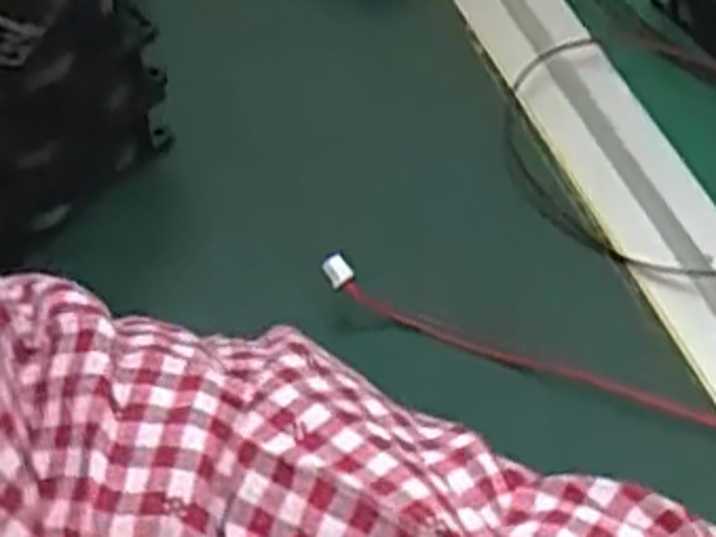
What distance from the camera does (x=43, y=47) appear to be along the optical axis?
0.390 metres

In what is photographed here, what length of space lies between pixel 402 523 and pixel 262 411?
4.1 centimetres

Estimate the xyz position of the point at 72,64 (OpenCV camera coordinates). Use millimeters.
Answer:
(-88, -63, 405)

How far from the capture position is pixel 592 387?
0.387m

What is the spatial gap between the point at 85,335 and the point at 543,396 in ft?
0.564

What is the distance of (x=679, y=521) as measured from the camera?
252 millimetres

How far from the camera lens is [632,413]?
1.259ft

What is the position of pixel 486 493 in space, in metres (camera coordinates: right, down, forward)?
(0.026, 0.046, 0.256)

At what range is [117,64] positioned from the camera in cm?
42.1

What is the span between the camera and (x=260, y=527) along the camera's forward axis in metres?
0.243

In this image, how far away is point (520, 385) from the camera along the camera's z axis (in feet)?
1.299

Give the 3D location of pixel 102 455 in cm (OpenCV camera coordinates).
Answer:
(-5.0, 3.7, 25.1)

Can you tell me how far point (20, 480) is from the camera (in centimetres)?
24.9

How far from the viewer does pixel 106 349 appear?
0.269 m

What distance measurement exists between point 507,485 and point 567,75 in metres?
0.272
